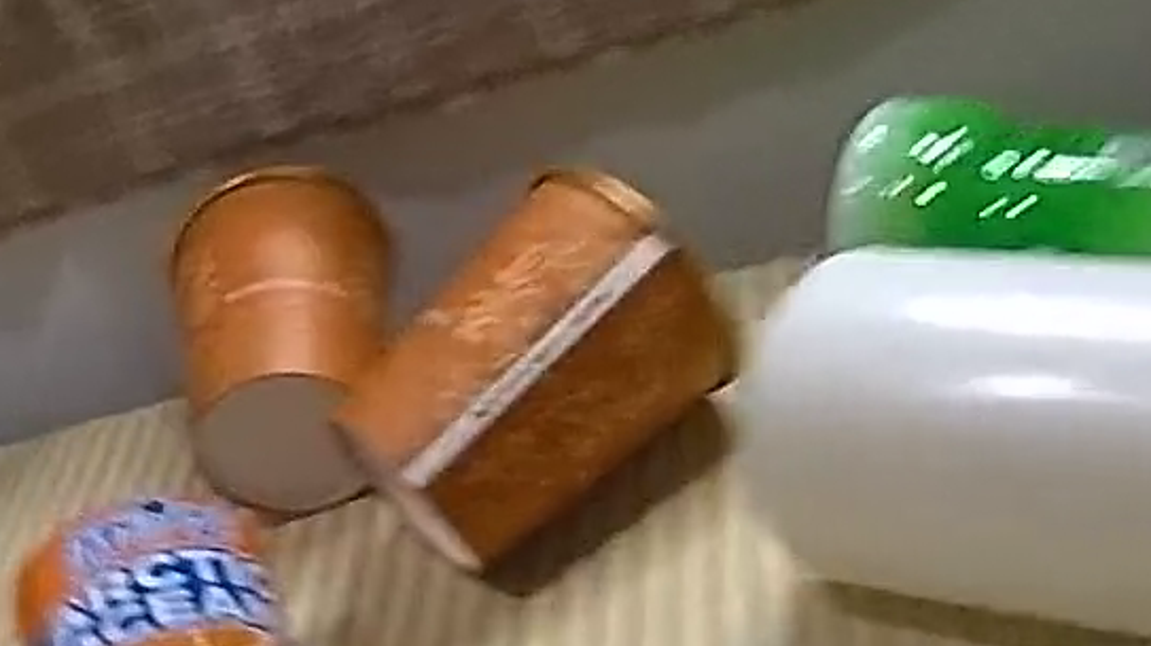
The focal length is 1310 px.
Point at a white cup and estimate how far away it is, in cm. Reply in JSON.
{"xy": [957, 426], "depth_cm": 23.0}
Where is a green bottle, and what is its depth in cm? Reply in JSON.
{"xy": [933, 168], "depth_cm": 29.2}
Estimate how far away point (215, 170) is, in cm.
43.1
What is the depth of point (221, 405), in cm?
33.6
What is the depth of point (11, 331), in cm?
47.5
